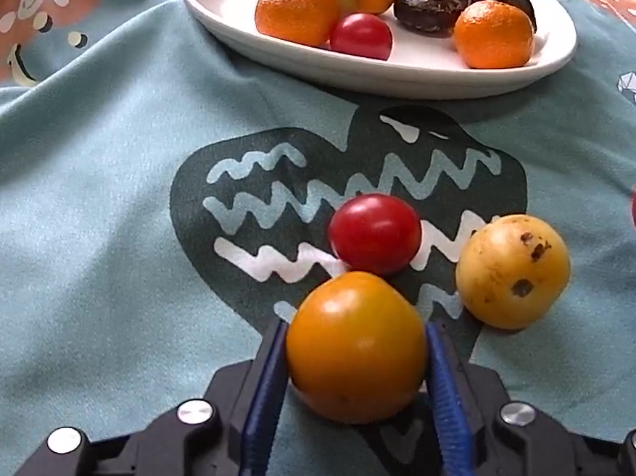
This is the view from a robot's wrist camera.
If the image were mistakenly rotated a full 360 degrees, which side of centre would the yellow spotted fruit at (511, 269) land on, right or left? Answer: right
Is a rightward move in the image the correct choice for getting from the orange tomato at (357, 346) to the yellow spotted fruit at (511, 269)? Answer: yes
